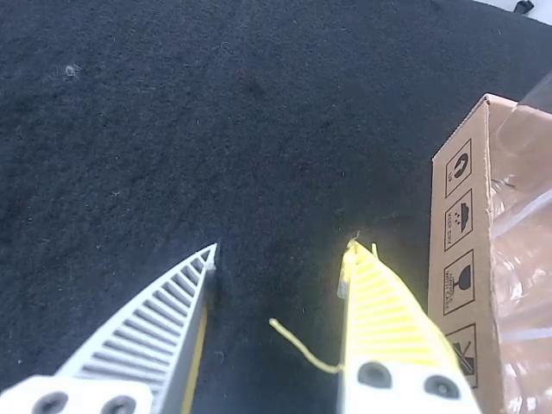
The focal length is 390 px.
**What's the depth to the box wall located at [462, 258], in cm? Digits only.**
14.8

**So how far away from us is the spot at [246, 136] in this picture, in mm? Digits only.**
206

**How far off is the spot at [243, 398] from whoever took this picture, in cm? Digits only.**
14.1

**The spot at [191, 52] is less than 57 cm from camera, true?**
Yes

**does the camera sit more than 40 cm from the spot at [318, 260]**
No

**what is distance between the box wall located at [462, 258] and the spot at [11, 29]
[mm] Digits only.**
281

